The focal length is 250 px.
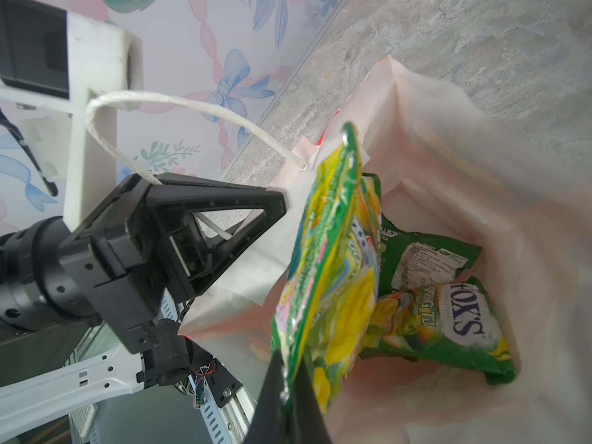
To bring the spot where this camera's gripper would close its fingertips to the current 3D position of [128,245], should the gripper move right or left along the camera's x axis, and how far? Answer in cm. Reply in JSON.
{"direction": "left", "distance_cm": 6.7}

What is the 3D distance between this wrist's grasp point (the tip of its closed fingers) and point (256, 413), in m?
0.031

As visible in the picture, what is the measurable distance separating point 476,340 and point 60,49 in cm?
28.3

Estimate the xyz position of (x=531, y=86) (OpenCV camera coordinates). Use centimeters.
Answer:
(30.1, -16.3, 33.3)

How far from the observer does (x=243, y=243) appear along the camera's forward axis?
6.42 inches

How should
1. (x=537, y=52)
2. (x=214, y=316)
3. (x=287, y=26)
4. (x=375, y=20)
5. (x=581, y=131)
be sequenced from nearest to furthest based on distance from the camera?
(x=214, y=316), (x=581, y=131), (x=537, y=52), (x=375, y=20), (x=287, y=26)

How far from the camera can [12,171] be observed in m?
0.374

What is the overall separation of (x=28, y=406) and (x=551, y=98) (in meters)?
0.720

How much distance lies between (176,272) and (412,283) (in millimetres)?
267

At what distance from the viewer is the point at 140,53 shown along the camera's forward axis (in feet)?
0.382

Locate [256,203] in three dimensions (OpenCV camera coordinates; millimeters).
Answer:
(-26, -11, 155)

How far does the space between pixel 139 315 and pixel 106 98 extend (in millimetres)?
92

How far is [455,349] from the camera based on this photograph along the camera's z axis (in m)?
0.184

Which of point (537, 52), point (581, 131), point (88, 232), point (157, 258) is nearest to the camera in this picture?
point (88, 232)

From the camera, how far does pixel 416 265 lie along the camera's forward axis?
0.302 meters

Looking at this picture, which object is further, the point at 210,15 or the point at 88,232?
the point at 210,15

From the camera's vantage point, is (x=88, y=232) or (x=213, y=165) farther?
(x=213, y=165)

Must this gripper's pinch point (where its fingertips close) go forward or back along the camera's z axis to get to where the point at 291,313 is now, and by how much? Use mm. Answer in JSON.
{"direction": "back", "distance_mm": 19}

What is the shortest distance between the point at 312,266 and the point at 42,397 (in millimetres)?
422

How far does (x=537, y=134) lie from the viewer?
0.320m

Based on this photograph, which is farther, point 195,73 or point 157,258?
point 195,73

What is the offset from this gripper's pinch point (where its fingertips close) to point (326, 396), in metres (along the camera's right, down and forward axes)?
(0.016, 0.007, -0.006)

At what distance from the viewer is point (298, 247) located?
0.279ft

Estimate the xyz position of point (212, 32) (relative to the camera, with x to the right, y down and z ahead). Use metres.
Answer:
(-0.152, -0.323, 0.447)

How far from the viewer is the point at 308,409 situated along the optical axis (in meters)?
0.064

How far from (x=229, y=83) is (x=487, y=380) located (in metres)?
0.577

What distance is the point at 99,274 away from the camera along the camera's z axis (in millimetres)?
104
